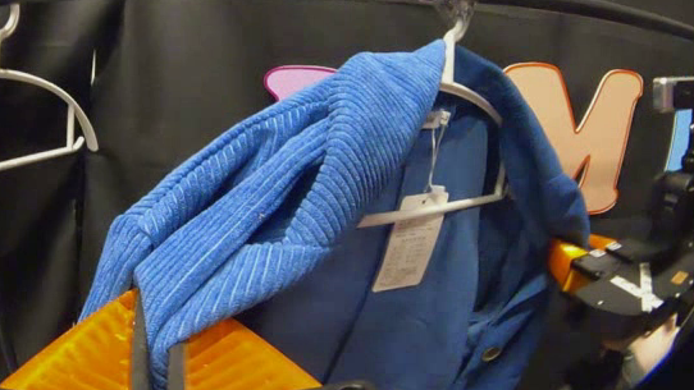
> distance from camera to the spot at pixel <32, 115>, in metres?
0.475m
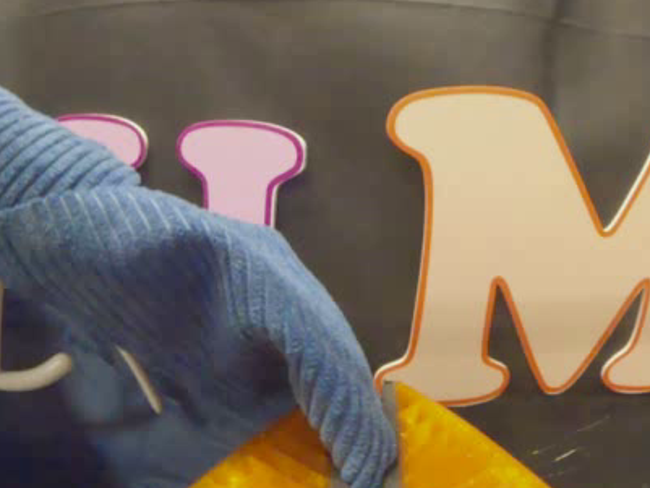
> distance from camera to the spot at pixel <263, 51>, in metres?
0.413m
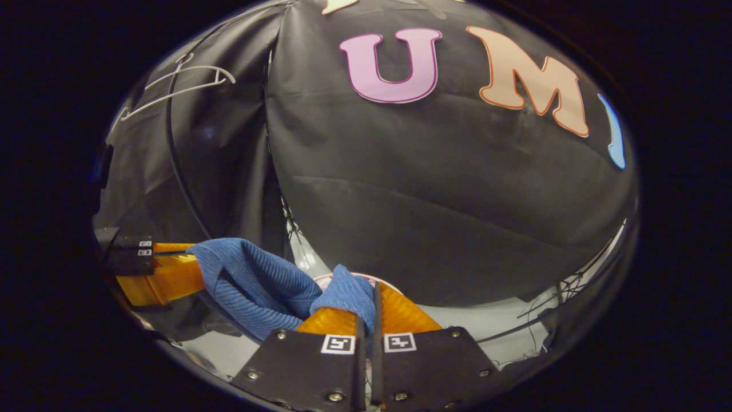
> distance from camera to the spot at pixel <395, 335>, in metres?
0.067m
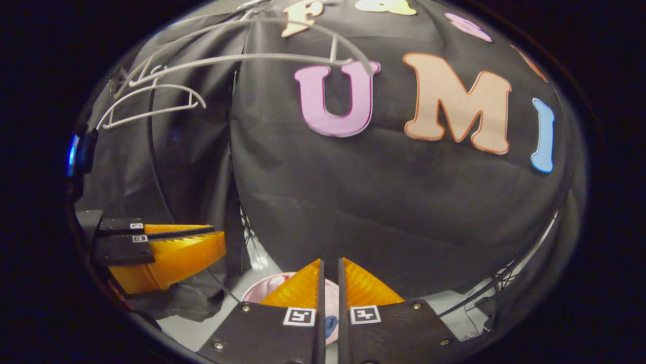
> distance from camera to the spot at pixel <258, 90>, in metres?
0.555m
